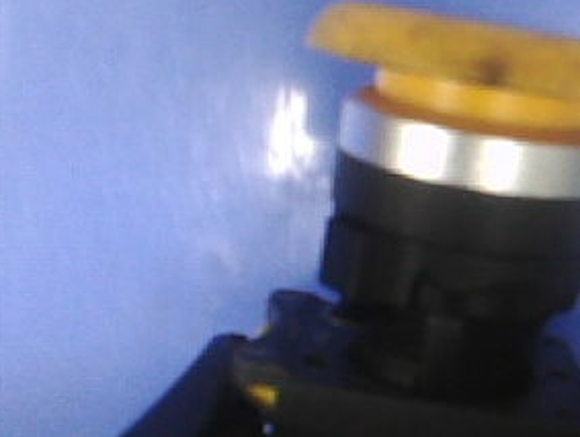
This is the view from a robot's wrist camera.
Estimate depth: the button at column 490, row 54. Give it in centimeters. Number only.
9.7
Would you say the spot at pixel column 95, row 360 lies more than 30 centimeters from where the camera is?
Nope.
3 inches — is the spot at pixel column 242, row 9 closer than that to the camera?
Nope.
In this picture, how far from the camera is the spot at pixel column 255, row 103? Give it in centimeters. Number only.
14.0
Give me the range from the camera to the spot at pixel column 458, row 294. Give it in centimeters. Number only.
10.2
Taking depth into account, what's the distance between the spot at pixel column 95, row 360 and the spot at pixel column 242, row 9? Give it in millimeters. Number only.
53
